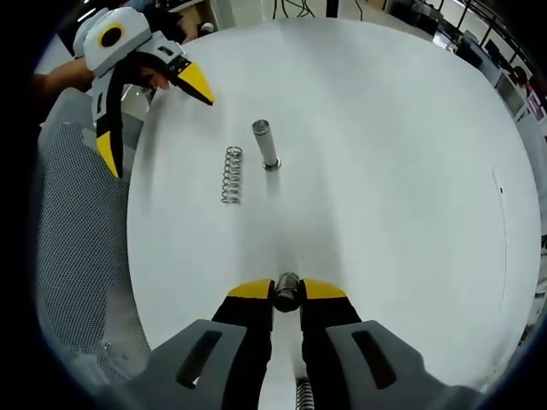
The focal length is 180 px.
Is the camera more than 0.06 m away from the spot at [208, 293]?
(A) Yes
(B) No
A
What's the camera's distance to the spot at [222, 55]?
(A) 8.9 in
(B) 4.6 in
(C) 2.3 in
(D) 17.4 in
A
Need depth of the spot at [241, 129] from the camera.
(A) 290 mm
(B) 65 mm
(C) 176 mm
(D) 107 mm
C
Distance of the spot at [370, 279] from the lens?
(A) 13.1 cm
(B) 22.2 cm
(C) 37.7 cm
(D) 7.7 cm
A
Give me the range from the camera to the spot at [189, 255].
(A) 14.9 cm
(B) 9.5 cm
A
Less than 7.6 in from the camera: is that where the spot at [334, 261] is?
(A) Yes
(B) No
A
